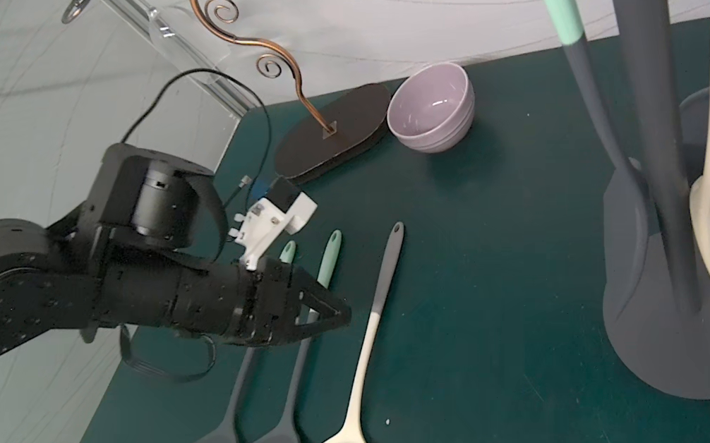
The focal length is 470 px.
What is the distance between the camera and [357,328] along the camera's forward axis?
1.843 ft

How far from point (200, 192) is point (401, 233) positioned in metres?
0.265

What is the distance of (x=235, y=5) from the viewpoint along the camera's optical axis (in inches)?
30.60

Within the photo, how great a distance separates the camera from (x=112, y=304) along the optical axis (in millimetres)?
370

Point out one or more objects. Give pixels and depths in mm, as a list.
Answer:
- dark grey kitchen utensil rack (701, 369): 331 mm

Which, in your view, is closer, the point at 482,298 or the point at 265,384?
the point at 482,298

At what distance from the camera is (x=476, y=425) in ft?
1.391

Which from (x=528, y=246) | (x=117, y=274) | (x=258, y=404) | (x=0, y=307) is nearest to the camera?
(x=0, y=307)

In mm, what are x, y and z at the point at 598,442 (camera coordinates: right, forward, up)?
(198, 355, -167)

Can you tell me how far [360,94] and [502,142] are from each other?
271 mm

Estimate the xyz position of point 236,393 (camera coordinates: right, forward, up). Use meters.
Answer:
(-0.133, 0.611, -0.192)

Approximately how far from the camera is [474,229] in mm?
531

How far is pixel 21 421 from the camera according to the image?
0.742 meters

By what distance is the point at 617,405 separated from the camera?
0.359m

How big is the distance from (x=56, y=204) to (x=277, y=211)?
0.485 metres

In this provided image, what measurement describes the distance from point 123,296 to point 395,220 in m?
0.324

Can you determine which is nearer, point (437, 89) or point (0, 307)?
point (0, 307)

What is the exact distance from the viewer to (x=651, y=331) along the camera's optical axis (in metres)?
0.366
